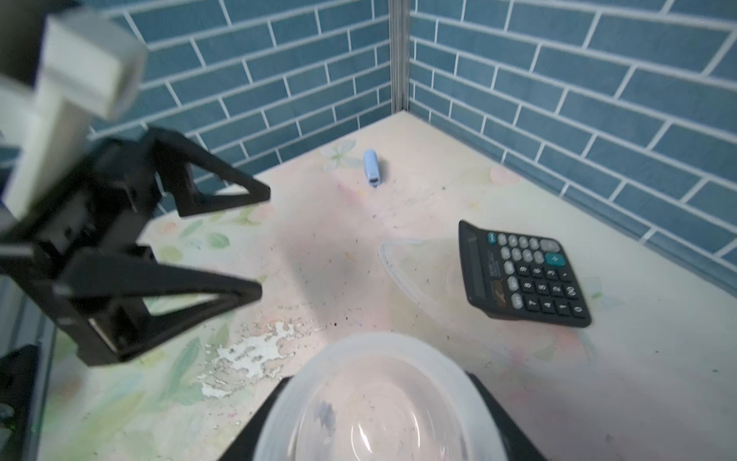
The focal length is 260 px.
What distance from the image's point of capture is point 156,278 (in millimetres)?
115

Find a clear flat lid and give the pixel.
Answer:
[415, 278]

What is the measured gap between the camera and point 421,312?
318mm

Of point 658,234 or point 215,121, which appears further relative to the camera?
point 215,121

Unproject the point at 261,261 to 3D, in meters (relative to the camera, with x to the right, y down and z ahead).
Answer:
(-0.163, 0.031, 0.382)

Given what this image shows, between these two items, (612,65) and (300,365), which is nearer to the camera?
(300,365)

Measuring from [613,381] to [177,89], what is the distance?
2.256 feet

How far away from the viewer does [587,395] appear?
255 millimetres

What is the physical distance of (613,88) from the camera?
34.2 centimetres

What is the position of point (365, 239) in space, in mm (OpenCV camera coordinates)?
(-10, 0, 396)

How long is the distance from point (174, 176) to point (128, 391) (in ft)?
0.839

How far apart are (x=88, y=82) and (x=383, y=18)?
60.5 centimetres

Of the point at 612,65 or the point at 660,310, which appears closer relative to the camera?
the point at 660,310

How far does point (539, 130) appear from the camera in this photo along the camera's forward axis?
1.445 feet

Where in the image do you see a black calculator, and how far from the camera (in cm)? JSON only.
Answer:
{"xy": [522, 275], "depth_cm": 31.6}

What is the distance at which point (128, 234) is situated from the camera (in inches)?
5.75

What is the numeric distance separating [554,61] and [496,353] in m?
0.397

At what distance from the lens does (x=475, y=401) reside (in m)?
0.073

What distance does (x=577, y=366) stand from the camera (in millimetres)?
272
